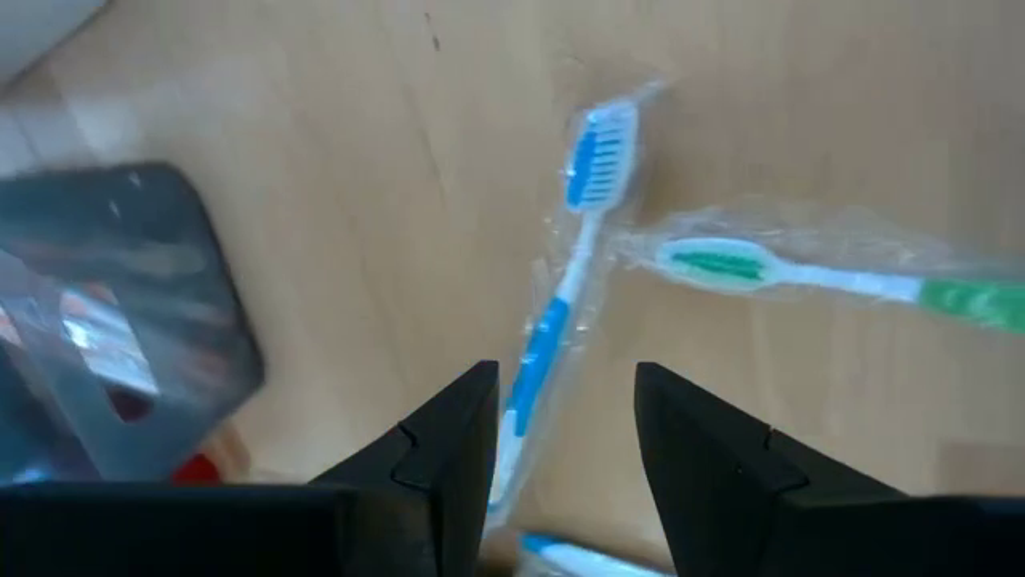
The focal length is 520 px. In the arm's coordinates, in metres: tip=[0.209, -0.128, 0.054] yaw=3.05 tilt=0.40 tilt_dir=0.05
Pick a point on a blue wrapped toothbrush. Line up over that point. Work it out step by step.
Blue wrapped toothbrush: pixel (559, 305)
Where the gripper would land: (628, 280)
Gap right in the image ≈ -0.022 m
Gap up in the image ≈ -0.012 m
Image right, in the arm's axes = (cos(yaw), sin(yaw)) = (cos(3.05), sin(3.05)) = (-0.996, 0.091)
Image up, in the arm's axes = (-sin(yaw), cos(yaw)) = (-0.091, -0.996)
Move = gap right × image right + gap up × image up = -0.022 × (-0.996, 0.091) + (-0.012) × (-0.091, -0.996) = (0.023, 0.010) m
Goal = tip + move = (0.209, -0.128) + (0.023, 0.010) = (0.232, -0.118) m
Distance to move = √(0.023² + 0.010²) = 0.025 m
Already lined up (within 0.02 m)? 0.025 ≥ 0.02, so no
